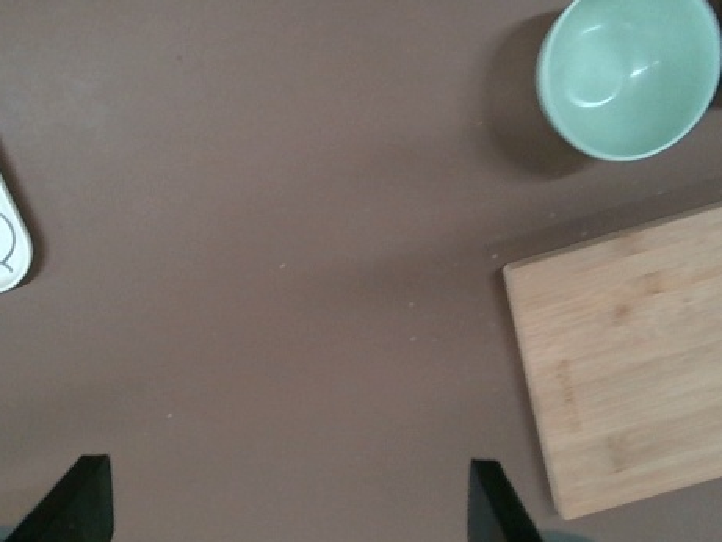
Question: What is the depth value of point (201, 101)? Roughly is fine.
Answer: about 44 centimeters

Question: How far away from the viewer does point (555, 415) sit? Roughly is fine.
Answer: about 51 centimeters

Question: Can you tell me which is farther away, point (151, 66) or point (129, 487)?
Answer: point (129, 487)

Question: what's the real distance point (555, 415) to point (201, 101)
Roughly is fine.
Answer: about 38 centimeters

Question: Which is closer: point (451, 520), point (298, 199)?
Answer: point (298, 199)

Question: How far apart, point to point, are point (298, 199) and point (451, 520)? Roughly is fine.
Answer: about 31 centimeters

